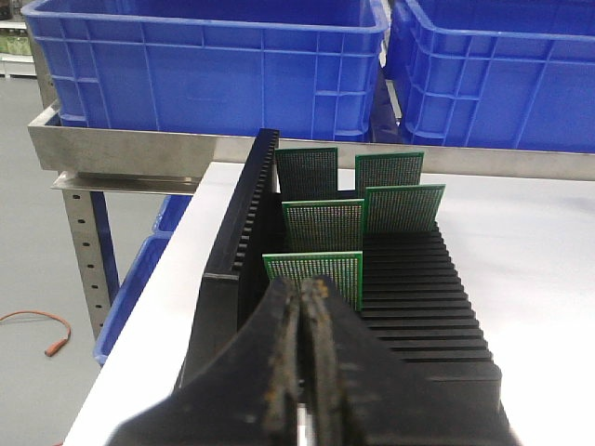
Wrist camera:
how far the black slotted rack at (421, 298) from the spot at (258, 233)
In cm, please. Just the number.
12.7
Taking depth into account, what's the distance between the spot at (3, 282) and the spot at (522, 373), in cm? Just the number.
149.1
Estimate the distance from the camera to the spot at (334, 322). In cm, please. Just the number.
8.8
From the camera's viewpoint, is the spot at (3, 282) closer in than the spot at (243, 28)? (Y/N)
N.
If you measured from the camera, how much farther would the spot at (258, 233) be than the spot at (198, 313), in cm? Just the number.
6.3
